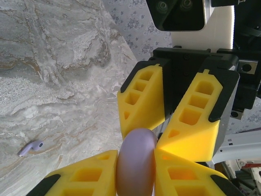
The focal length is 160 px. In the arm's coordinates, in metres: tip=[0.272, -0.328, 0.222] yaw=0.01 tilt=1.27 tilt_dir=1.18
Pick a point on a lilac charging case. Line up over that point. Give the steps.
Lilac charging case: at (136, 163)
Spot straight below the gripper: (134, 158)
Offset right in the picture ≈ -0.008 m
Offset up in the picture ≈ -0.006 m
Picture right, in the arm's axes = (cos(yaw), sin(yaw)) = (cos(0.01), sin(0.01)) = (1.000, 0.010)
Picture up, in the arm's axes = (-sin(yaw), cos(yaw)) = (-0.010, 1.000)
Move = offset right · picture right + offset up · picture up = -0.008 · (1.000, 0.010) + (-0.006) · (-0.010, 1.000) = (-0.008, -0.006) m
Target = tip + move = (0.272, -0.328) + (-0.008, -0.006) = (0.264, -0.334) m
Distance to move = √((-0.008)² + (-0.006)²) = 0.010 m
Lined up already (within 0.02 m)? 0.010 < 0.02, so yes
